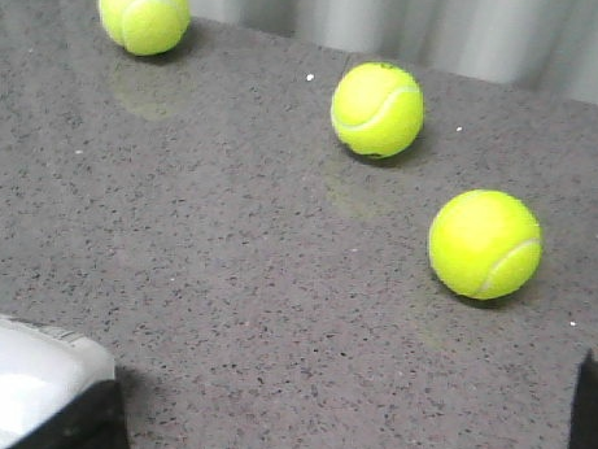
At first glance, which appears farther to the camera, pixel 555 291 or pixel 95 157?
pixel 95 157

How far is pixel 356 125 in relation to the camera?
44.9 centimetres

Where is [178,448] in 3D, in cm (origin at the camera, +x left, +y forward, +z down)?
(6.0, 32.1, 11.1)

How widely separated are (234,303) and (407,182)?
0.17m

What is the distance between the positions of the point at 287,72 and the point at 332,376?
0.965ft

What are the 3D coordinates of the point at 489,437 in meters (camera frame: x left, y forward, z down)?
(-0.102, 0.336, 0.115)

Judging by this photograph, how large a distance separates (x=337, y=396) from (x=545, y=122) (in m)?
0.33

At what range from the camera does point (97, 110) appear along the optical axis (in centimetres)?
49.5

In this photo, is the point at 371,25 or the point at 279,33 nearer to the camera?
the point at 371,25

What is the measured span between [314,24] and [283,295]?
0.31m

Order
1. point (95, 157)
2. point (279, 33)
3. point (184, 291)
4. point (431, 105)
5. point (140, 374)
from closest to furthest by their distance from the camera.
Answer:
point (140, 374)
point (184, 291)
point (95, 157)
point (431, 105)
point (279, 33)

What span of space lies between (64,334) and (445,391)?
20.2 cm

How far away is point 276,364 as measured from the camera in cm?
35.7

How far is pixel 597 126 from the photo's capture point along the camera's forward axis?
0.54m

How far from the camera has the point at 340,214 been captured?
1.450ft

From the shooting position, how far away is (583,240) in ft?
1.46

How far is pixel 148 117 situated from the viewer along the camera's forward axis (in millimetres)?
495

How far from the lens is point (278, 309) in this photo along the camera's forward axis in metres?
0.38

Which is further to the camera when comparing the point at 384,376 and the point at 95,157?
the point at 95,157

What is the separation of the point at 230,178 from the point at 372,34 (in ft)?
0.69

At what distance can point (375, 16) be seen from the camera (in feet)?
1.83

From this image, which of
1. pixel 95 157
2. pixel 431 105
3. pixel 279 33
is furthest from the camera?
pixel 279 33

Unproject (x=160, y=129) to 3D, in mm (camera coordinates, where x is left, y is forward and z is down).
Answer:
(103, 487, -71)
